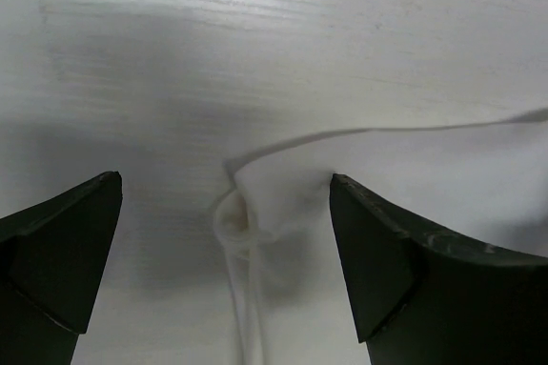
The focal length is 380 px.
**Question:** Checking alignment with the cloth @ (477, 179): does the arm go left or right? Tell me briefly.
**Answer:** To bring the tool in line with the cloth @ (477, 179), nudge it right.

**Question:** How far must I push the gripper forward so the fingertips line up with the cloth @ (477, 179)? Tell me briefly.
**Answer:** The along-axis distance from the fingertips to the cloth @ (477, 179) works out to 20mm.

